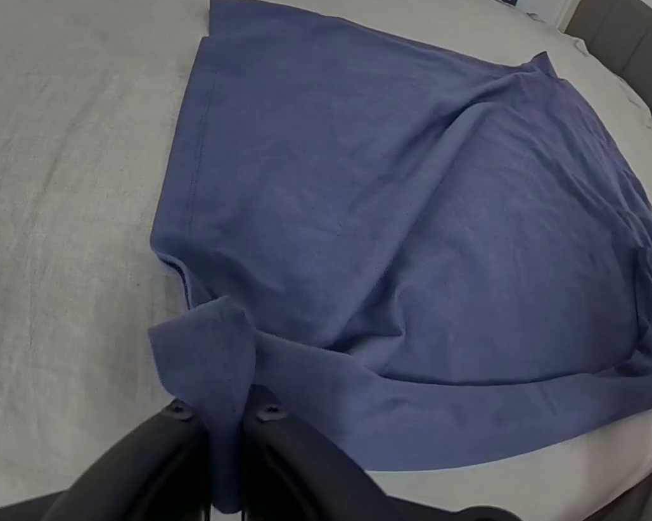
Q: Determine whether the spot at pixel (208, 252) is positioned at a distance of less than 0.11 metres from the camera. Return a boolean.
A: false
Q: Determine whether the spot at pixel (198, 29) is positioned at a distance of less than 0.2 metres from the camera. Return a boolean.
A: false
Q: Determine whether the spot at pixel (402, 68) is positioned at a distance of less than 0.2 metres from the camera. Return a boolean.
A: false
Q: Determine whether the spot at pixel (451, 493) is positioned at a distance of less than 0.092 metres from the camera. Return a boolean.
A: false
